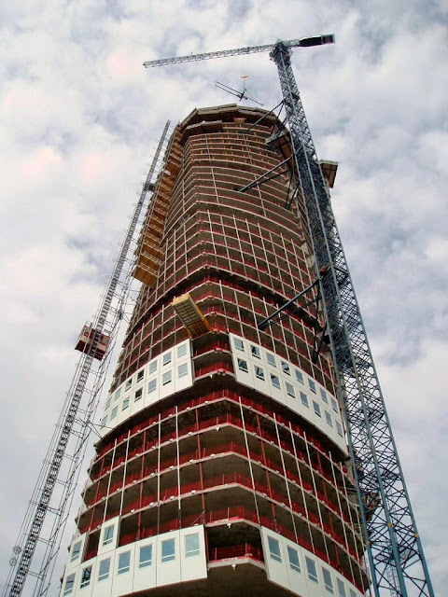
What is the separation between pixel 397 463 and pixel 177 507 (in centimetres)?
1574

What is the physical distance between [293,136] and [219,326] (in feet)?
106

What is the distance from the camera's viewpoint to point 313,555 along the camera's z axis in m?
31.1

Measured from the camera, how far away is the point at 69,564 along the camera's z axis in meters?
33.8

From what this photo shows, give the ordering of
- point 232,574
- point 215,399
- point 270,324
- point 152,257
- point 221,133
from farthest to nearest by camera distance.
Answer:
point 221,133 > point 152,257 > point 270,324 > point 215,399 > point 232,574

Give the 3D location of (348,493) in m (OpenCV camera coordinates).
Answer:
(9.70, 15.22, 43.22)

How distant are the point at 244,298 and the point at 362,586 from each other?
22933 mm

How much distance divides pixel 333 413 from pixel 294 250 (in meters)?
20.6

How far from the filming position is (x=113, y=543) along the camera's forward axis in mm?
32125

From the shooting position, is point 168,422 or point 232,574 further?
point 168,422

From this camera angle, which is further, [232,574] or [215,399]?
[215,399]

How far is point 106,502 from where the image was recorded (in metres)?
35.5

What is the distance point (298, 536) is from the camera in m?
32.5

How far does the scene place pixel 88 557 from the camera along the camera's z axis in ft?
113

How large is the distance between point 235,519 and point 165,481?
249 inches

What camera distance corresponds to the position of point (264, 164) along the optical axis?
231 feet

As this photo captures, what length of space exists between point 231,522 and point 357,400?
55.3 feet

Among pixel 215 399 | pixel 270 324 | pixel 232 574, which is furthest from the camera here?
pixel 270 324

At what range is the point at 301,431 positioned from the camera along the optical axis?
127 ft

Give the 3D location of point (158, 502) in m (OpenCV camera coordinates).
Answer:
(-3.86, 11.96, 32.56)

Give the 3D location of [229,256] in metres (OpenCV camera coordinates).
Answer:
(0.47, -3.90, 51.03)

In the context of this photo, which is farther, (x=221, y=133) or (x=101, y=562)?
(x=221, y=133)

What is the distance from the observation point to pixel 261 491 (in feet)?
107
